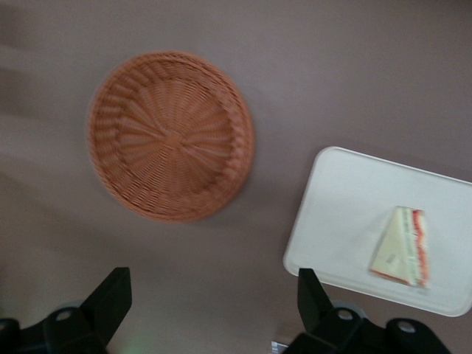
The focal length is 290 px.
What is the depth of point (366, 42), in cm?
48.8
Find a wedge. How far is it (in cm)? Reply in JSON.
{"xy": [402, 247], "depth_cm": 55.0}
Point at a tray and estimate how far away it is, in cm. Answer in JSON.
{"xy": [346, 214], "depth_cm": 54.6}
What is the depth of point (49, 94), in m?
0.546
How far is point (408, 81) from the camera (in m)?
0.495
